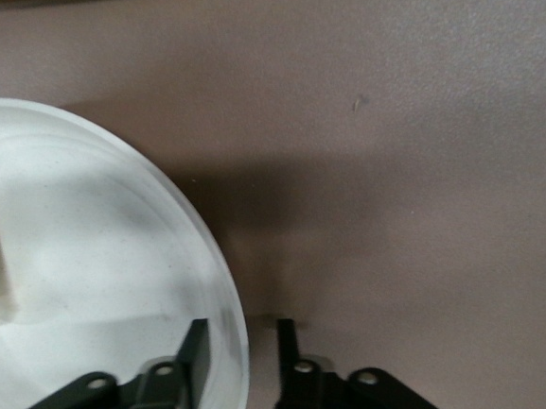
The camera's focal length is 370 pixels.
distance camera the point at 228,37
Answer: Somewhere near 13.4cm.
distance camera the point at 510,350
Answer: Somewhere near 14.0cm.
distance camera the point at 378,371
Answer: Somewhere near 11.0cm.
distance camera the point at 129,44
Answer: Somewhere near 14.2cm.
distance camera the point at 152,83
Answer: Somewhere near 14.3cm.
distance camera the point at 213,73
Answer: Somewhere near 13.8cm.
